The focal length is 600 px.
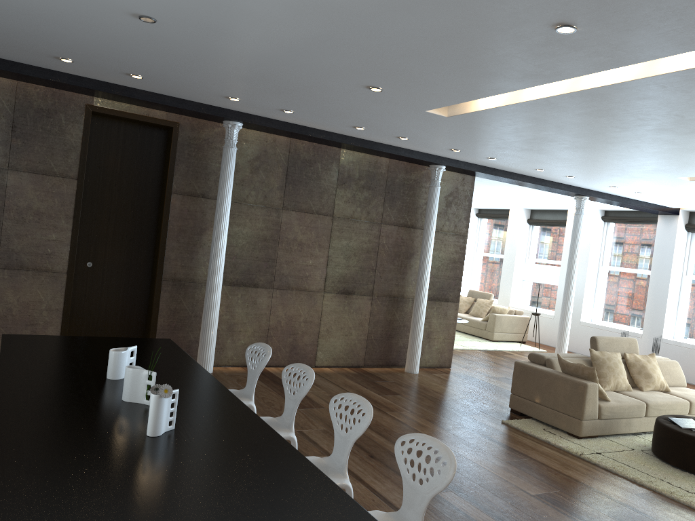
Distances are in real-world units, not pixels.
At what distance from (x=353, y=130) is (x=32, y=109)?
11.2 ft

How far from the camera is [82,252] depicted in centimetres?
668

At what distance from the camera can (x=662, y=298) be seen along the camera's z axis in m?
10.9

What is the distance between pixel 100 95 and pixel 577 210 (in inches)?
286

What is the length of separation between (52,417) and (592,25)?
11.0ft

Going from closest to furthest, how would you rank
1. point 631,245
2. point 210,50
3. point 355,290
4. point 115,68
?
point 210,50, point 115,68, point 355,290, point 631,245

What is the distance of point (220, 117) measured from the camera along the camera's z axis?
6640 mm

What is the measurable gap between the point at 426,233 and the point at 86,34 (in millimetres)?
5044

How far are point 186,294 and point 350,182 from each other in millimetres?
2571

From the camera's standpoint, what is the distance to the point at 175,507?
2.01 m

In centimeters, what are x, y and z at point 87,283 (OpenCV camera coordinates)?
(-291, 26, 674)

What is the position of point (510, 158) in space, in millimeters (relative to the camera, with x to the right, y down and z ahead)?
(2065, -1292, 7616)

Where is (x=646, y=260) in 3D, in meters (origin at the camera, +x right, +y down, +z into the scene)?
(5.77, -0.01, 11.62)

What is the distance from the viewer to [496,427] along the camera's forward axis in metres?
6.12

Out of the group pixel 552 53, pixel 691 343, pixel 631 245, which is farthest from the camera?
pixel 631 245

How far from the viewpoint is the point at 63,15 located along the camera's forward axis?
414 cm

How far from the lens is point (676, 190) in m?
8.64

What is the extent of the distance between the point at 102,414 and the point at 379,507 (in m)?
1.94

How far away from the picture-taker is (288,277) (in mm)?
7648

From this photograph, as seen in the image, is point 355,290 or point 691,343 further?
point 691,343

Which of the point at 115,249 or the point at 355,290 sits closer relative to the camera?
the point at 115,249

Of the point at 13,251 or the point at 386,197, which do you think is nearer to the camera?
the point at 13,251

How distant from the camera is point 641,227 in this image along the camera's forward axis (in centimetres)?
1178
